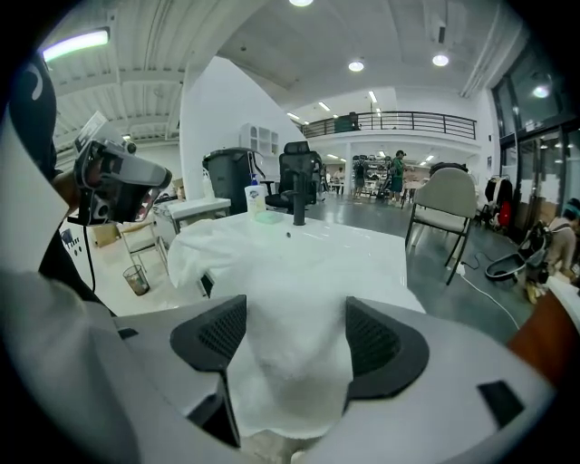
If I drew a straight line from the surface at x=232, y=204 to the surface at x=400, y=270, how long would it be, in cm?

about 161.9 cm

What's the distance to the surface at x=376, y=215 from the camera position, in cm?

about 267.5 cm

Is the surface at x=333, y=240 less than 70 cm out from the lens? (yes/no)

yes

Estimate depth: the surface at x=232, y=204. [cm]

about 151.1 cm

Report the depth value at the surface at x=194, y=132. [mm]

about 1298 mm

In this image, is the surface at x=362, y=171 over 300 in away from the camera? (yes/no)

no

